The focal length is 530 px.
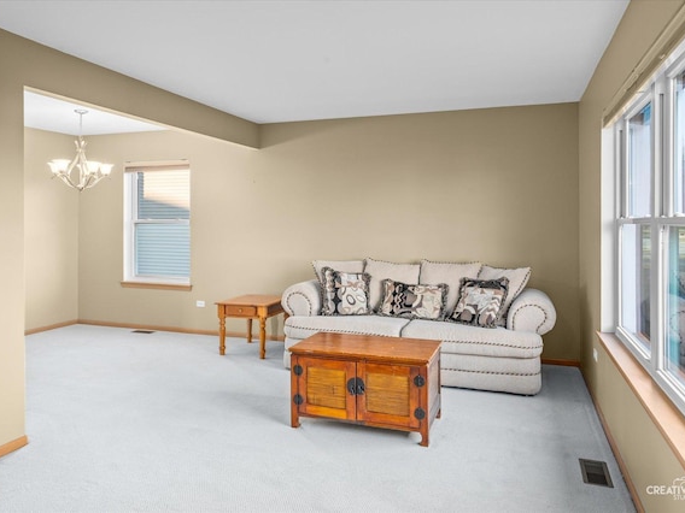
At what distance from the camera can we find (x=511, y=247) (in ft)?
17.9

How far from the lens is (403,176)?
585 centimetres

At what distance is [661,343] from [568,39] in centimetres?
211

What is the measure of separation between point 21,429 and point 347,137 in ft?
13.8

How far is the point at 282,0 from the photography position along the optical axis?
2911 millimetres

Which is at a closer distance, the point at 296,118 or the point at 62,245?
the point at 296,118

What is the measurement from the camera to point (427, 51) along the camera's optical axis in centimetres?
372

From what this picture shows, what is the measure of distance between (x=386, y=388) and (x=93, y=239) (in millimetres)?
5589

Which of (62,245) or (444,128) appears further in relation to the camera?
(62,245)

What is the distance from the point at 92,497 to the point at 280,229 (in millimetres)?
4086

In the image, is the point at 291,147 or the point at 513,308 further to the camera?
the point at 291,147

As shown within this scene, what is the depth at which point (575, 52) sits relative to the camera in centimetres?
375

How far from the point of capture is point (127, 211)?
724 cm

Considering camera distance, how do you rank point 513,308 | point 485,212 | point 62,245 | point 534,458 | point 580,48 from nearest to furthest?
point 534,458 → point 580,48 → point 513,308 → point 485,212 → point 62,245

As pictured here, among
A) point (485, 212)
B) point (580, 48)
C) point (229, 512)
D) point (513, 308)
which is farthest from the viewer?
point (485, 212)

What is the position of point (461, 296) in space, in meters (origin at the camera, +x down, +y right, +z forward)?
(0.38, 1.12, 4.97)

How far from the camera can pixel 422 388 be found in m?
3.24

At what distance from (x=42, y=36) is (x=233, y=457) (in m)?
2.93

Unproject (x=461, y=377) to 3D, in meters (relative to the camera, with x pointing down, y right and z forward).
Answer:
(1.03, 1.01, 4.46)

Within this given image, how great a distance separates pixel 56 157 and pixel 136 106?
3.37 meters

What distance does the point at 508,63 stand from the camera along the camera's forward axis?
4.01 m

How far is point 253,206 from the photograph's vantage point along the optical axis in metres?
6.51

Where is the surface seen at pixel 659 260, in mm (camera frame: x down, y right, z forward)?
(21, 1543, 2544)
